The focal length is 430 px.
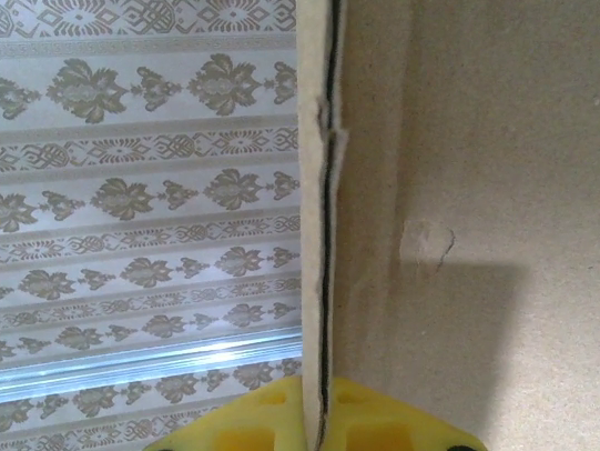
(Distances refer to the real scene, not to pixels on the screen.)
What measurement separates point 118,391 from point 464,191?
0.784 meters

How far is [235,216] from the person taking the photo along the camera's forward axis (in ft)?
1.919

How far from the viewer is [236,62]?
43.7cm

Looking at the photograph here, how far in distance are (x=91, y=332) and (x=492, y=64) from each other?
0.746 m

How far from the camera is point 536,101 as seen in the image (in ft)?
0.330

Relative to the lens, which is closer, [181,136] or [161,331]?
[181,136]

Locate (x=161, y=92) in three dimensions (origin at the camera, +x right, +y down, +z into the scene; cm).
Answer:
(-14.1, -13.5, 44.4)

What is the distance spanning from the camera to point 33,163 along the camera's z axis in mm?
473

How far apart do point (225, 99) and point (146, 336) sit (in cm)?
46.3

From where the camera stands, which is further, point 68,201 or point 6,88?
point 68,201

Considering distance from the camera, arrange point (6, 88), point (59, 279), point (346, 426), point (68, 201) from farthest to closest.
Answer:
1. point (59, 279)
2. point (68, 201)
3. point (6, 88)
4. point (346, 426)

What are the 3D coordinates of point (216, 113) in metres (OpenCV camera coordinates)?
(-0.090, -0.121, 0.473)

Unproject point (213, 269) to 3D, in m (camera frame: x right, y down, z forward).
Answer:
(-0.130, 0.066, 0.653)

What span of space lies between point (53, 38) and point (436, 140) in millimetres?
413

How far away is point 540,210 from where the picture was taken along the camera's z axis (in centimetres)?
11.1

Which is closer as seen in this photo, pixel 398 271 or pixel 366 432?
pixel 366 432

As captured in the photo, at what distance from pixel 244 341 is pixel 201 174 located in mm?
378

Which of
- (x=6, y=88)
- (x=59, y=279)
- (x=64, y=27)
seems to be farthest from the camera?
(x=59, y=279)

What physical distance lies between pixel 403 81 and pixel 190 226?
0.522 metres

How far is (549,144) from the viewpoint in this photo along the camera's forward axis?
0.345 ft

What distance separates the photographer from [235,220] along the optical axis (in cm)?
59.0

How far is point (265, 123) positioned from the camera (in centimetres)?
49.3

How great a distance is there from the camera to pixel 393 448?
7.3cm
